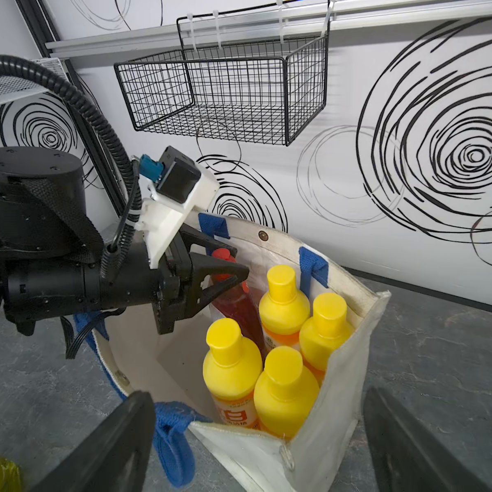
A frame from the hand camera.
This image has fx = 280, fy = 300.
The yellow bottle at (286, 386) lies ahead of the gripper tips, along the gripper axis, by 0.065 m.
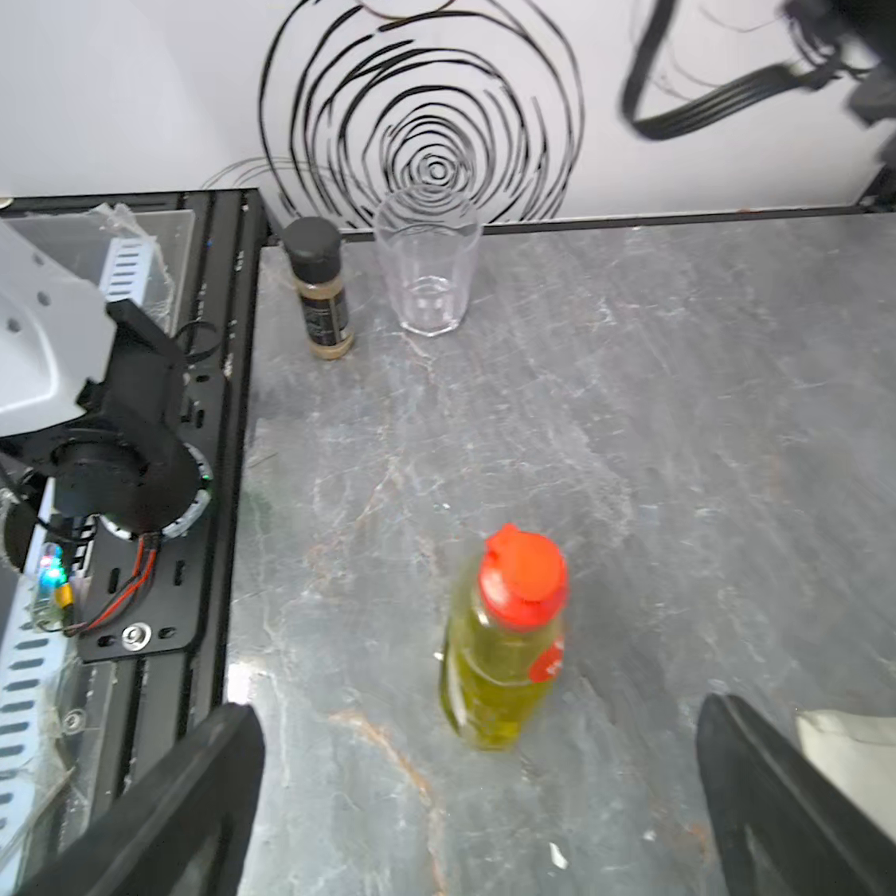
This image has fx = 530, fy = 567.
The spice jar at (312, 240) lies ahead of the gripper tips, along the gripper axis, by 0.321 m.
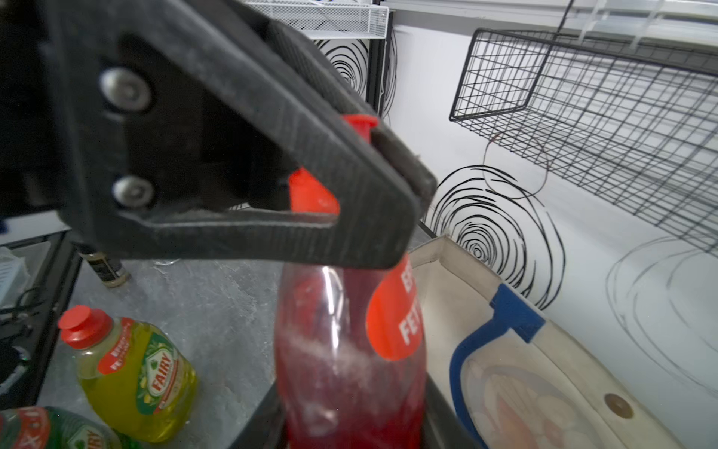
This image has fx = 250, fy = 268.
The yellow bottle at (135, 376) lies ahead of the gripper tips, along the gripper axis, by 0.099 m.
